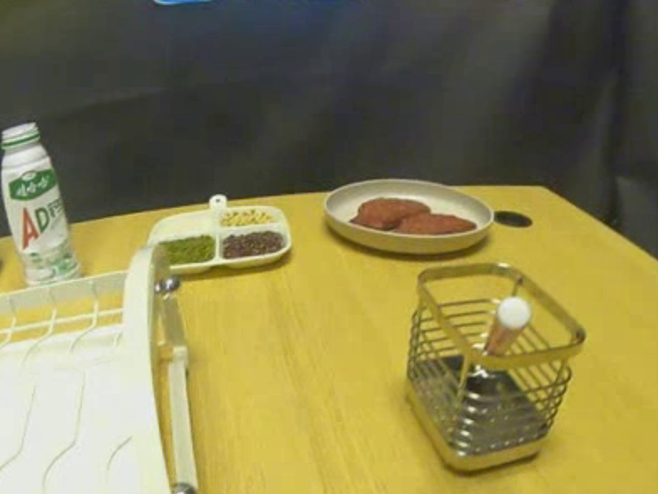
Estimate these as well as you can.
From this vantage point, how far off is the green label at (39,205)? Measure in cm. I'd say 46.6 cm.
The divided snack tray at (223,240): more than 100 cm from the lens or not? no
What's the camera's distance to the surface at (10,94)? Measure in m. 0.724 m, roughly.
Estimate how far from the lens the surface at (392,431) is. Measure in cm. The depth is 31.5 cm.
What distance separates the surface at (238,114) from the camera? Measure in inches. The surface at (238,114) sits about 34.3 in away.
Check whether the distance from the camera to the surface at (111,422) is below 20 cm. no
